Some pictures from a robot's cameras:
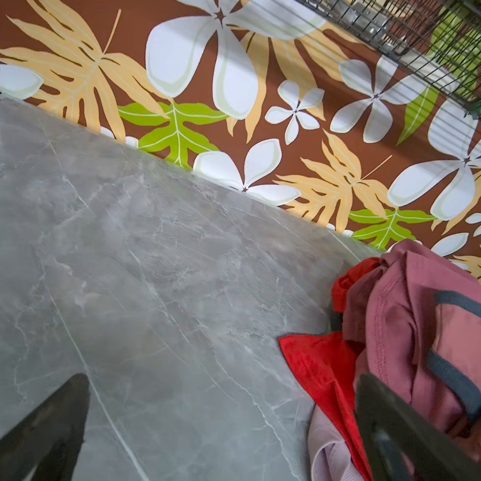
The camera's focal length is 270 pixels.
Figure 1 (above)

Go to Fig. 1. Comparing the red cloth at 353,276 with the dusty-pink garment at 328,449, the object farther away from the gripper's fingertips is the red cloth.
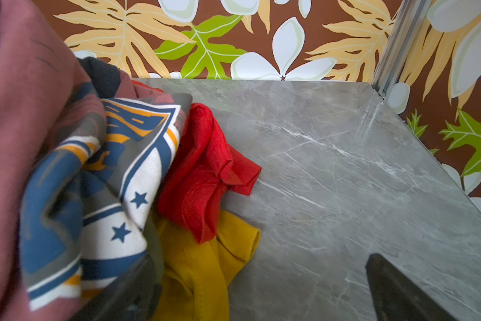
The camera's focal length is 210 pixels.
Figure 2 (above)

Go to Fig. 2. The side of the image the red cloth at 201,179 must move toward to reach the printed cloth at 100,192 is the left.
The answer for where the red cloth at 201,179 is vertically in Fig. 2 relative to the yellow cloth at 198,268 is up.
